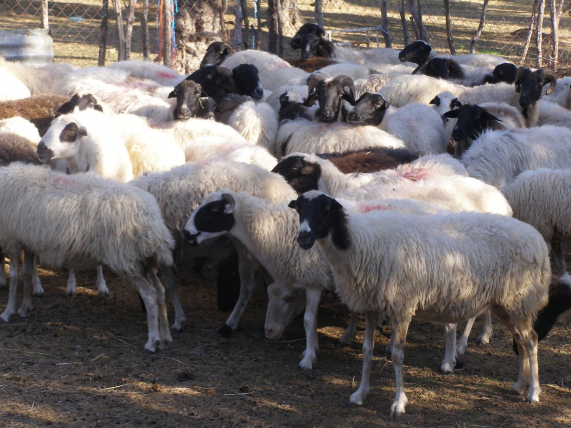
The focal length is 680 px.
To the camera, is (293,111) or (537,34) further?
(537,34)

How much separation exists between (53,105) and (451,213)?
5.12 meters

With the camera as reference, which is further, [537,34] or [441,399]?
[537,34]

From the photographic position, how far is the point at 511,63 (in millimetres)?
10188

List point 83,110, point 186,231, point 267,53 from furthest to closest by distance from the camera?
point 267,53 → point 83,110 → point 186,231

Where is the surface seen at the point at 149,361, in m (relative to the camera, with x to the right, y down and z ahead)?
(-0.92, 1.00, 4.62)

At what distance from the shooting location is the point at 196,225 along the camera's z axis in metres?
5.01

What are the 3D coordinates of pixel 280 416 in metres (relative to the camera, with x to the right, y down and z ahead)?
(-0.03, 1.18, 3.98)

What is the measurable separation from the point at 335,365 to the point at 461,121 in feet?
11.9

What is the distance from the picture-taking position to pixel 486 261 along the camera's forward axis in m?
4.18

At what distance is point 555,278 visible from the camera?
4891 mm

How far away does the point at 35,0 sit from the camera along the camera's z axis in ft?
69.5

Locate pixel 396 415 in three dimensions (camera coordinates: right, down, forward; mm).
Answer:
(662, 1196, 4047)

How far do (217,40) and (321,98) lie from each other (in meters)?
4.92

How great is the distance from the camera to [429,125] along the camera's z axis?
7969 mm

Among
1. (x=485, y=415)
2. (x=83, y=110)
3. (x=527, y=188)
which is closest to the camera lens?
(x=485, y=415)

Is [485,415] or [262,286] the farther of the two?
[262,286]

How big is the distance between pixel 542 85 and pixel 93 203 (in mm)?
6000

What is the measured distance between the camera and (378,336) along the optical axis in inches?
215

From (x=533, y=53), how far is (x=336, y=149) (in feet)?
39.2

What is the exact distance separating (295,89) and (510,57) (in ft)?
22.0

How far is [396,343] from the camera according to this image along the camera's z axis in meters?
4.15

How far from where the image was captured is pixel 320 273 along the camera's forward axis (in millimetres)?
4898
